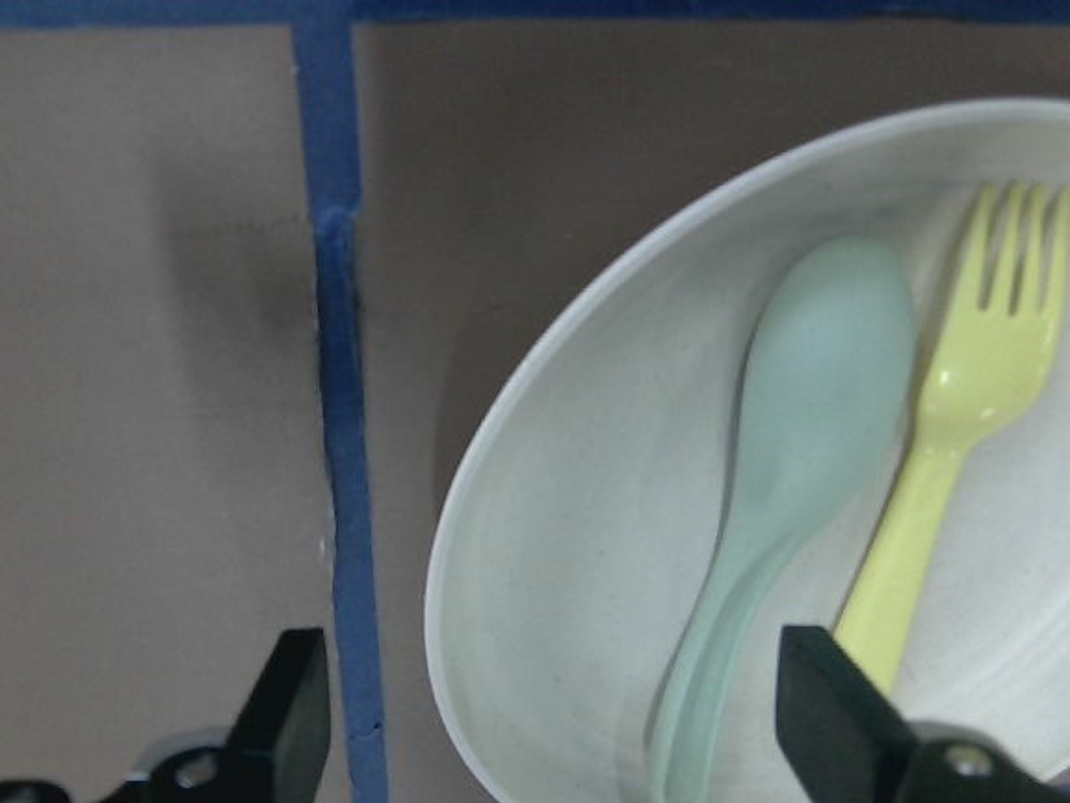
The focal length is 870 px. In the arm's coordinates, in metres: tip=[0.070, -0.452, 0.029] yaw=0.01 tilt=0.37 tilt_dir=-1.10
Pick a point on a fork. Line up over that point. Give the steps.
Fork: pixel (992, 354)
Spot straight below the gripper: (511, 518)
Offset right in the image ~ 0.096 m
Offset up in the image ~ 0.038 m
Image right, in the arm's axes = (cos(yaw), sin(yaw)) = (cos(0.01), sin(0.01)) = (1.000, 0.010)
Image up, in the arm's axes = (-sin(yaw), cos(yaw)) = (-0.010, 1.000)
Move = offset right * image right + offset up * image up = 0.096 * (1.000, 0.010) + 0.038 * (-0.010, 1.000) = (0.096, 0.039) m
Target = tip + move = (0.070, -0.452) + (0.096, 0.039) = (0.166, -0.413) m
Length of the move = sqrt(0.096**2 + 0.039**2) = 0.104 m
Lined up to begin with (within 0.02 m)? 0.104 >= 0.02, so no
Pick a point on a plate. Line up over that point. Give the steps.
Plate: pixel (576, 534)
Spot straight below the gripper: (511, 518)
Offset right in the image ~ 0.016 m
Offset up in the image ~ -0.008 m
Image right, in the arm's axes = (cos(yaw), sin(yaw)) = (cos(0.01), sin(0.01)) = (1.000, 0.010)
Image up, in the arm's axes = (-sin(yaw), cos(yaw)) = (-0.010, 1.000)
Move = offset right * image right + offset up * image up = 0.016 * (1.000, 0.010) + (-0.008) * (-0.010, 1.000) = (0.016, -0.008) m
Target = tip + move = (0.070, -0.452) + (0.016, -0.008) = (0.086, -0.460) m
Length of the move = sqrt(0.016**2 + (-0.008)**2) = 0.018 m
Lined up to begin with (within 0.02 m)? 0.018 < 0.02, so yes
